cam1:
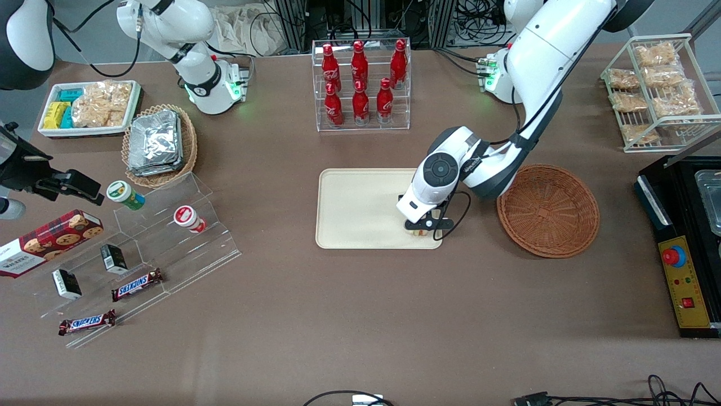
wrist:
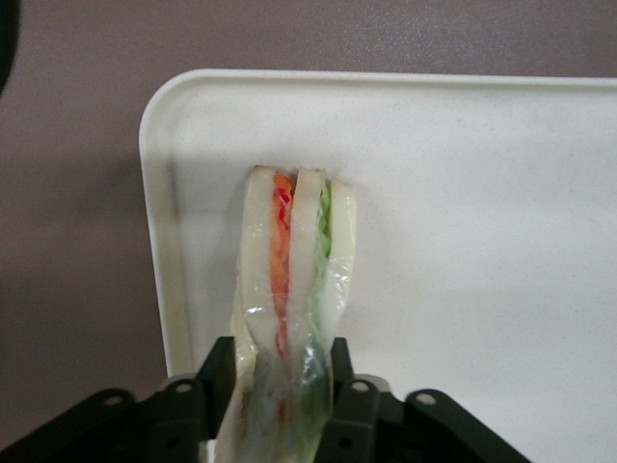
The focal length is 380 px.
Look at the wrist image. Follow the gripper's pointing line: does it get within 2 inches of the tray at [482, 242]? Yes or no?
No

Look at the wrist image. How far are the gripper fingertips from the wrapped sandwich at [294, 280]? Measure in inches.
1.7

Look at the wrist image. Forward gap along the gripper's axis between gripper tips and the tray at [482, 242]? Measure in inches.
1.6

